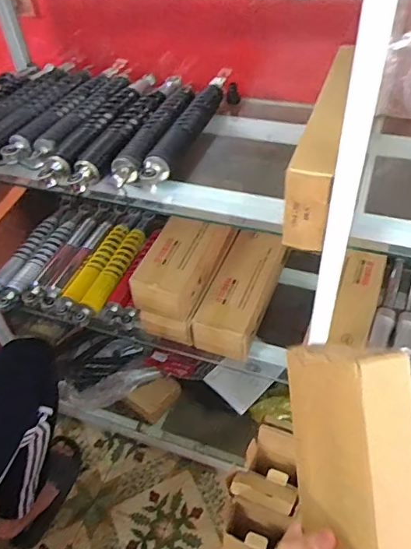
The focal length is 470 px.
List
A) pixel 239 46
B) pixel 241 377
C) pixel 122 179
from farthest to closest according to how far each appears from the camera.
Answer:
pixel 241 377, pixel 239 46, pixel 122 179

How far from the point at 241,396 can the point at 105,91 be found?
792 millimetres

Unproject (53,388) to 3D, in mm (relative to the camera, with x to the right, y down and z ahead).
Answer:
(-351, 264, 1086)

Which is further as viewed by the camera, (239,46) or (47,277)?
(47,277)

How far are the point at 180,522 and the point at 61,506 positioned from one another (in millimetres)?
307

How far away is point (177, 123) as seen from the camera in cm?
76.6

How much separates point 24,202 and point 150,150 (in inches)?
21.88

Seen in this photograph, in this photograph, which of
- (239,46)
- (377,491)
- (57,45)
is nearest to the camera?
(377,491)

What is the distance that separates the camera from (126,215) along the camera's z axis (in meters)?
1.17

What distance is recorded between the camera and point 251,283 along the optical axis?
0.93 meters

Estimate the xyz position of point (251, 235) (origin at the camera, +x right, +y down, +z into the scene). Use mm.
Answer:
(100, -84, 1002)

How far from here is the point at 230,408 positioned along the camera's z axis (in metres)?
1.22

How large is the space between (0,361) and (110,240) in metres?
0.36

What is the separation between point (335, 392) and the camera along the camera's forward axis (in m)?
0.39

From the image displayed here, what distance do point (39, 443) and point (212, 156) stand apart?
704 millimetres

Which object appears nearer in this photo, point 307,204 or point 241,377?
point 307,204

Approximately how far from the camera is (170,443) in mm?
1190

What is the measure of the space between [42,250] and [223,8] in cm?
65.5

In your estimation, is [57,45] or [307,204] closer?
[307,204]

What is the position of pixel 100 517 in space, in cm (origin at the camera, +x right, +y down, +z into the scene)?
(-26.0, 60.3, 117.5)

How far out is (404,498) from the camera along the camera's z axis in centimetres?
36.3

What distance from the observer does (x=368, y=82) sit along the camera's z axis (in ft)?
1.39

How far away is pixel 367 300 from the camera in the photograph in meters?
0.89
